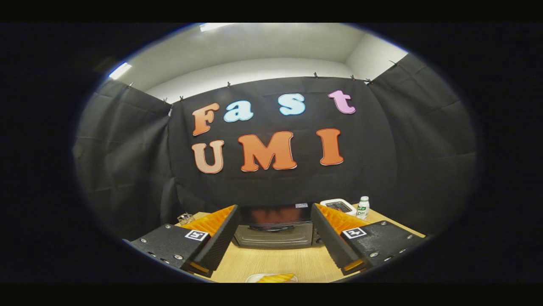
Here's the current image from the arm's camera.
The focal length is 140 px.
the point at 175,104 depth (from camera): 100.4 centimeters
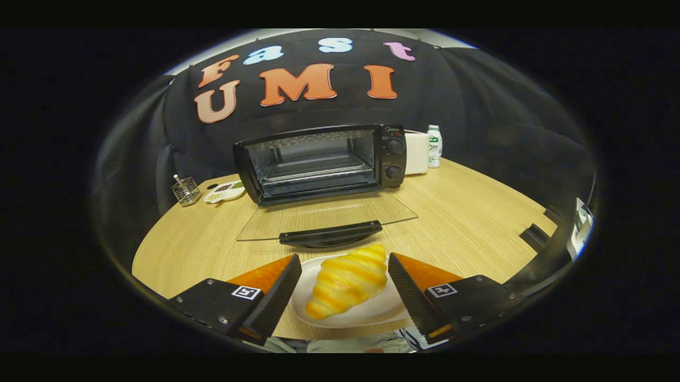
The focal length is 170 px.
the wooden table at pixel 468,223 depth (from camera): 31.6 centimeters
